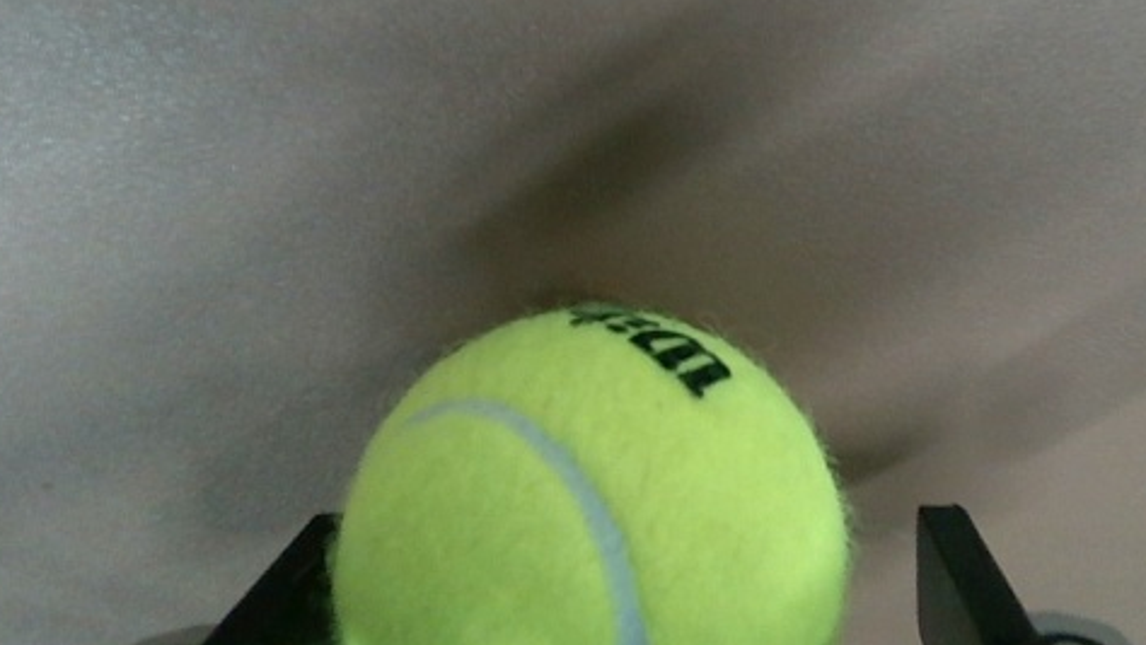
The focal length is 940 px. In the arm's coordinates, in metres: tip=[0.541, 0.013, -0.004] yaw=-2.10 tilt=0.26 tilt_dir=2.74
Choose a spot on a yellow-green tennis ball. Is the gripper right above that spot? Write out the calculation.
Yellow-green tennis ball: at (593, 547)
Where the gripper would land: (643, 514)
Error right in the image ~ -0.003 m
Error up in the image ~ 0.041 m (as if seen from straight overhead; perspective puts the point's pixel below the landing spot)
Image right, in the arm's axes = (cos(yaw), sin(yaw)) = (cos(-2.10), sin(-2.10)) = (-0.505, -0.863)
Image up, in the arm's axes = (-sin(yaw), cos(yaw)) = (0.863, -0.505)
Move = error right * image right + error up * image up = -0.003 * (-0.505, -0.863) + 0.041 * (0.863, -0.505) = (0.037, -0.018) m
Target = tip + move = (0.541, 0.013) + (0.037, -0.018) = (0.578, -0.005) m
Length of the move = sqrt(0.037**2 + (-0.018)**2) = 0.041 m
Lined up (within 0.02 m)? 0.041 >= 0.02, so no
